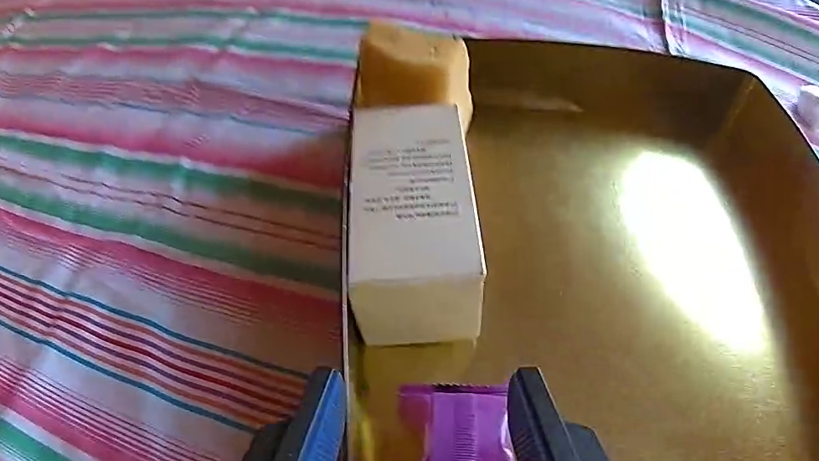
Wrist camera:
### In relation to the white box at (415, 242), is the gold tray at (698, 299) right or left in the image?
right

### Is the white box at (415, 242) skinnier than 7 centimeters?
yes

